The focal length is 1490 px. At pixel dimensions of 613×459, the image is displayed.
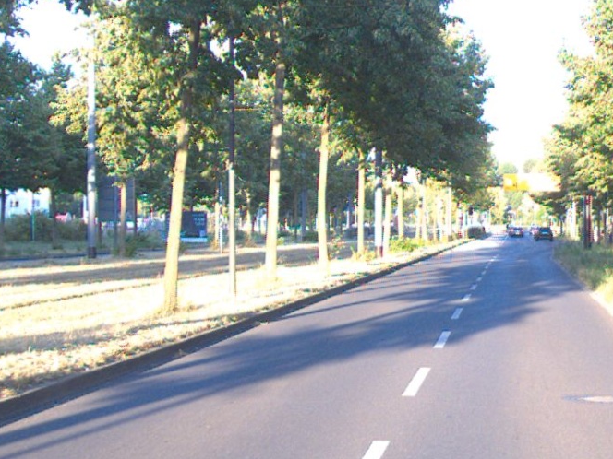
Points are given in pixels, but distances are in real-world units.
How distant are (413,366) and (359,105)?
1155 inches

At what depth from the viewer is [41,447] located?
10.8 m

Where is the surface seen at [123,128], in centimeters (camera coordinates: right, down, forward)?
(-738, -394, 6283)

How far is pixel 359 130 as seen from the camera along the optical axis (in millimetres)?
46543

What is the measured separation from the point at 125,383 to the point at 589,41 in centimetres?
3042

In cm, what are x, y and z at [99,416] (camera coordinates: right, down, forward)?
(-166, 145, 1255)

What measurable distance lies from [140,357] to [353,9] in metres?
18.8

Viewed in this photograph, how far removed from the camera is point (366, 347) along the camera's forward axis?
65.0ft

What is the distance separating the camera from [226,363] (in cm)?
1728

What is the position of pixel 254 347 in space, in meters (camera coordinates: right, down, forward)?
(-0.66, 1.46, 19.71)

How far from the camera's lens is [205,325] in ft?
68.0

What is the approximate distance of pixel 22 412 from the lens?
12665 mm

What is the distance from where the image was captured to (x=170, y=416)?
1267 centimetres

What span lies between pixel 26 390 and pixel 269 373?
137 inches

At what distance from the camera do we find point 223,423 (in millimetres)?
12046

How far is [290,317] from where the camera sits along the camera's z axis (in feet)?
82.9
